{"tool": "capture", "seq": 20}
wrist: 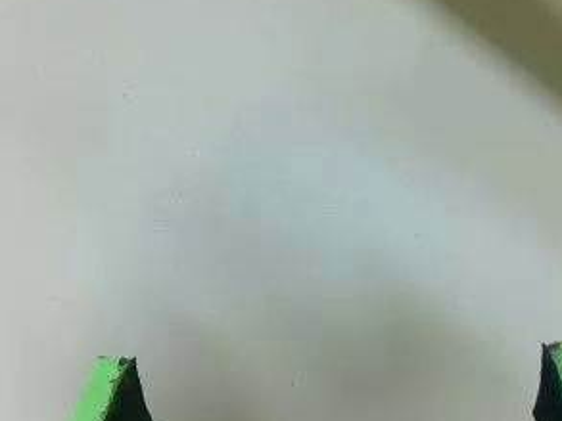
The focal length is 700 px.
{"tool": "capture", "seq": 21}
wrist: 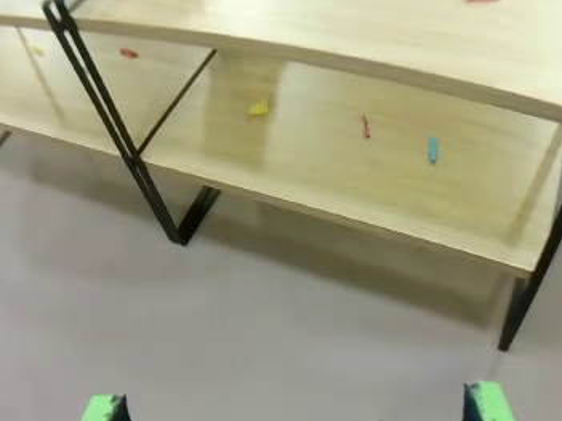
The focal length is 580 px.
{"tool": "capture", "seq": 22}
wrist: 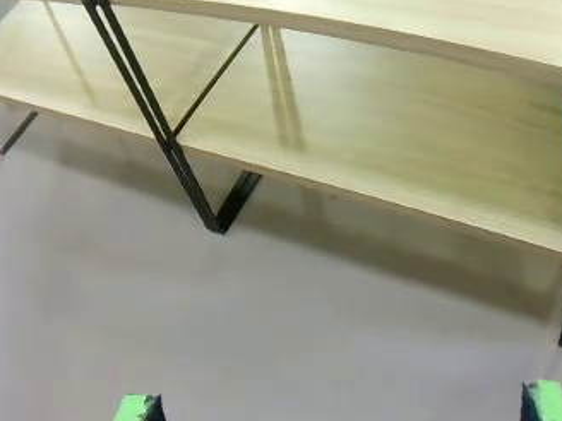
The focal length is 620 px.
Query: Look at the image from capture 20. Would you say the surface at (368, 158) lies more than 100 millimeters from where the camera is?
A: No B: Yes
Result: B: Yes
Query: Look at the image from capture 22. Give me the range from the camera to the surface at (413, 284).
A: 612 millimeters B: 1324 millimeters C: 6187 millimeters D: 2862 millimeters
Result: A: 612 millimeters
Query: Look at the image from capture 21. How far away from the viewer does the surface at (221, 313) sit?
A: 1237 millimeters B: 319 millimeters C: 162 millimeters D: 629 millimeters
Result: D: 629 millimeters
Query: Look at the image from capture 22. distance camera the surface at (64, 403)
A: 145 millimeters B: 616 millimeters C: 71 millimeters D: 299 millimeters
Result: B: 616 millimeters
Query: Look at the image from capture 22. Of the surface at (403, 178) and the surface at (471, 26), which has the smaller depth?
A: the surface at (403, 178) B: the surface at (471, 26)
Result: B: the surface at (471, 26)
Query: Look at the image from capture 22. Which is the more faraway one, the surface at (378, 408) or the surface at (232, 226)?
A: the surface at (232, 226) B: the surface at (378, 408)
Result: A: the surface at (232, 226)
